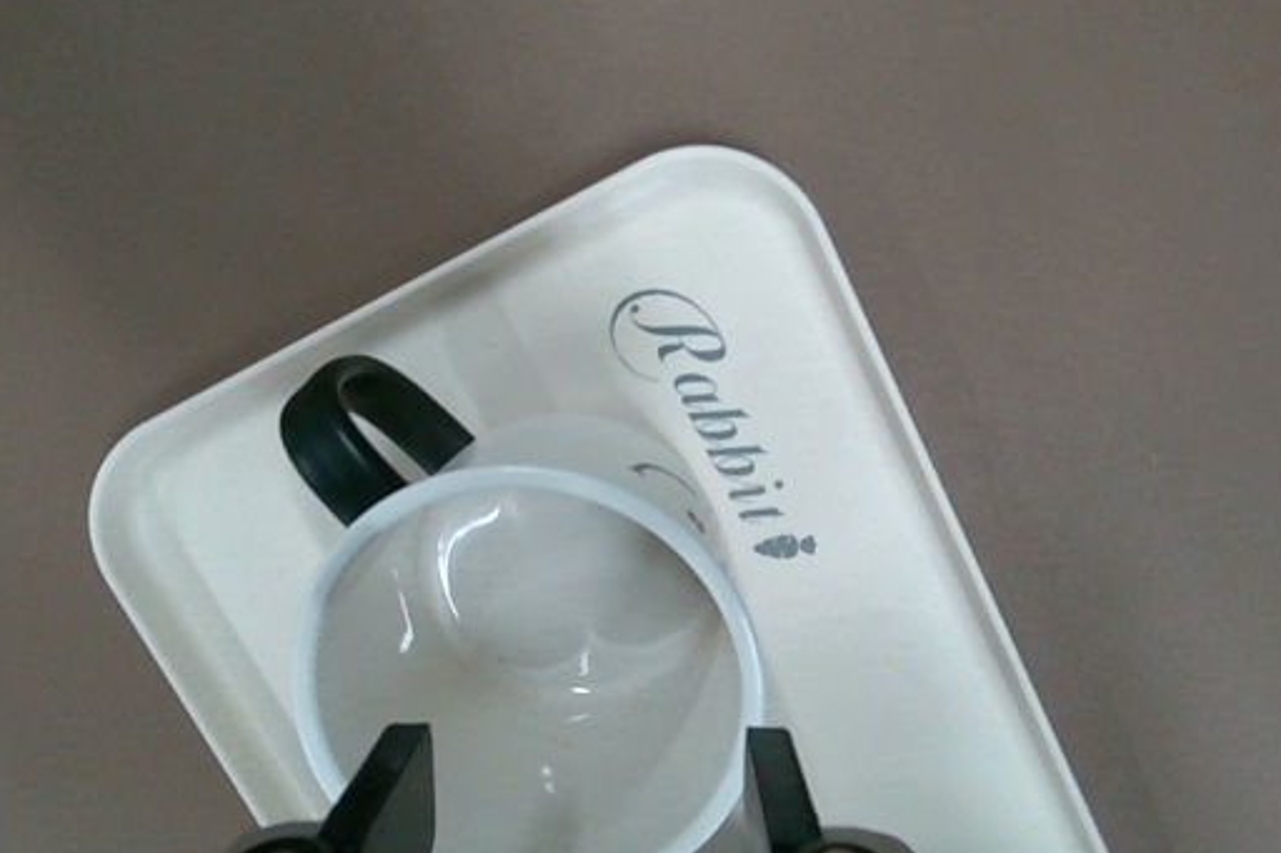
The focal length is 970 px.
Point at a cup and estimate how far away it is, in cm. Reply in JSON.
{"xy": [534, 601], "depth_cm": 27.6}
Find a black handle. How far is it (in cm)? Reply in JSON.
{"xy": [346, 471], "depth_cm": 20.1}
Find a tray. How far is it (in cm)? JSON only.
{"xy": [674, 301], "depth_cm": 26.1}
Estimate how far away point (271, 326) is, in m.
0.269
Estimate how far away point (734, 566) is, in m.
0.275
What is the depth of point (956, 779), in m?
0.286
